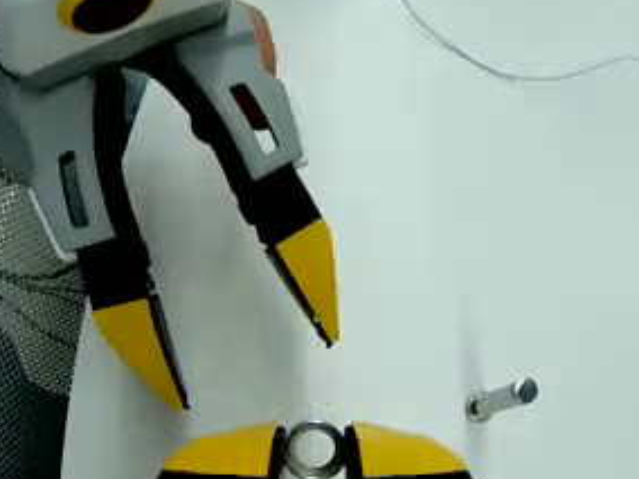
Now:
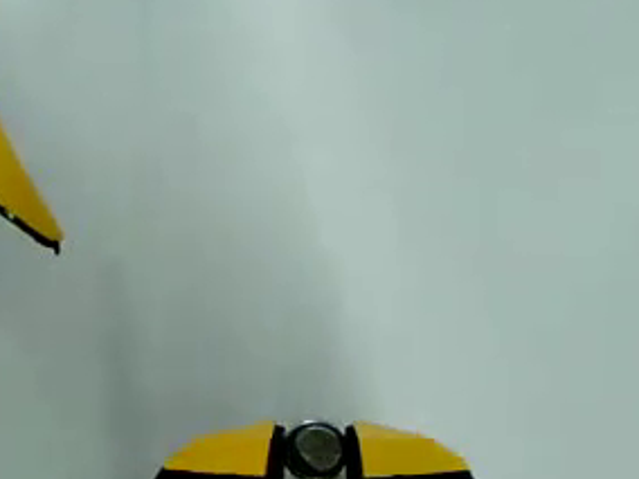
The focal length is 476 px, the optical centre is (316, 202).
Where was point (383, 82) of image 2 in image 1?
[528, 170]
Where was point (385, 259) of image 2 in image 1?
[518, 295]
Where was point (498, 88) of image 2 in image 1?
[601, 191]
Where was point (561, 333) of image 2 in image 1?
[614, 365]
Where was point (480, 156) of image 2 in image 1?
[583, 238]
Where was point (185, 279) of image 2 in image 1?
[388, 283]
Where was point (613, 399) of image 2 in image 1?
[638, 415]
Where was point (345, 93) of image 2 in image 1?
[503, 173]
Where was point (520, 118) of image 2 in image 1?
[612, 215]
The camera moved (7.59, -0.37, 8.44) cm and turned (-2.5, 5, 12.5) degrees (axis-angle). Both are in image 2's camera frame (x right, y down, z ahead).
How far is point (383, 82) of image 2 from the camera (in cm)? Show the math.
Match in image 1: (528, 170)
Lens distortion: too large to triangulate
Depth ≈ 22.7 cm
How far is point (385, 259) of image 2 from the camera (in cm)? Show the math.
Match in image 1: (518, 295)
Lens distortion: too large to triangulate
Depth ≈ 18.3 cm
